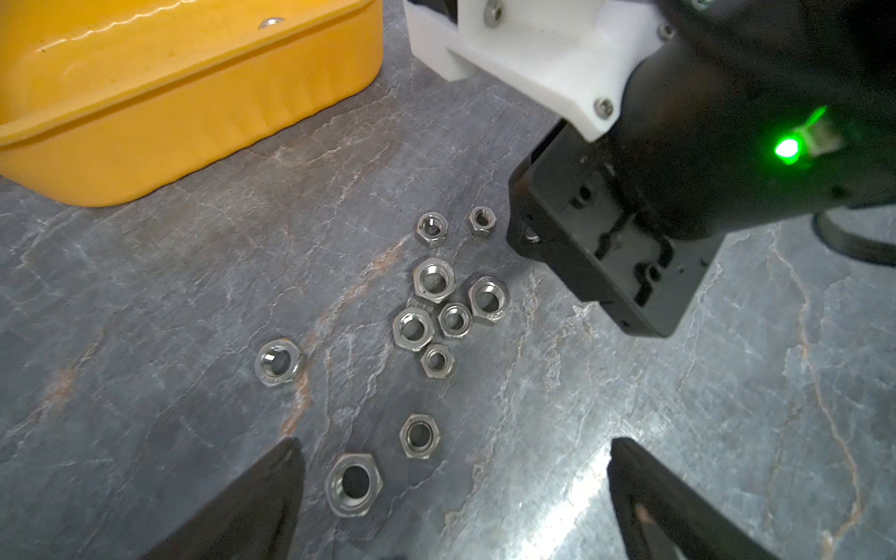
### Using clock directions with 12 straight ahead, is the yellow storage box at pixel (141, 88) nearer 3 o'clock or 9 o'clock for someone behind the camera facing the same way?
9 o'clock

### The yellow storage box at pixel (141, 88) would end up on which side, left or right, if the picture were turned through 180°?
Right

